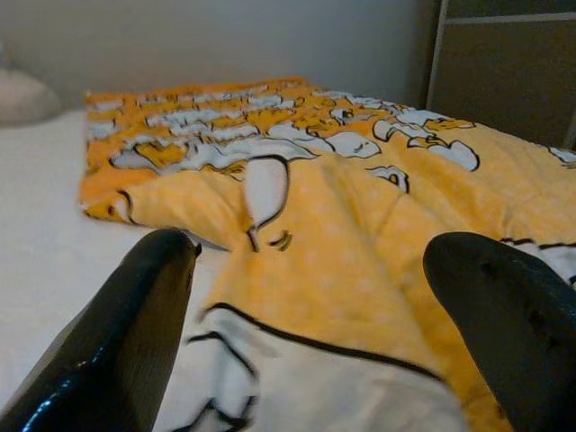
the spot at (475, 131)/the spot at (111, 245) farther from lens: the spot at (475, 131)
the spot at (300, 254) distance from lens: 30.7 cm
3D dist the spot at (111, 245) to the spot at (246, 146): 34.3 cm
